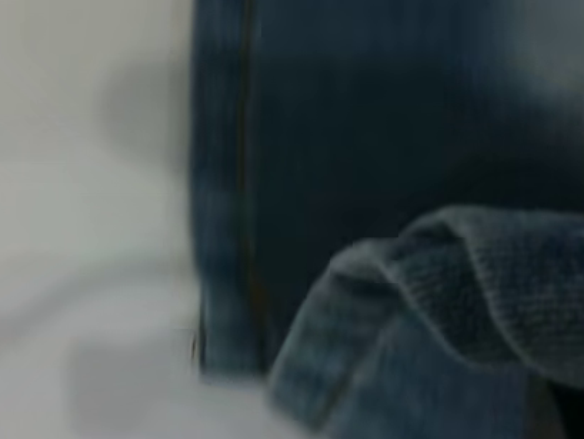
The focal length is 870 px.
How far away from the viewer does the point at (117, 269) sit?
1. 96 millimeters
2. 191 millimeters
2. 191 millimeters
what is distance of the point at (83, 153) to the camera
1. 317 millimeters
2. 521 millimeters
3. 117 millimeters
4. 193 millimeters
4. 193 millimeters
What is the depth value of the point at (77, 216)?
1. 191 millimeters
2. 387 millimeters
1. 191 millimeters
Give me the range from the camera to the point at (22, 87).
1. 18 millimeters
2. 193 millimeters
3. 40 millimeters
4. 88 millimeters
2. 193 millimeters
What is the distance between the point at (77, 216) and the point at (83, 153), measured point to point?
14 millimeters
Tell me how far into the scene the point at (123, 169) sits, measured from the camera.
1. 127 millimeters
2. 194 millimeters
2. 194 millimeters
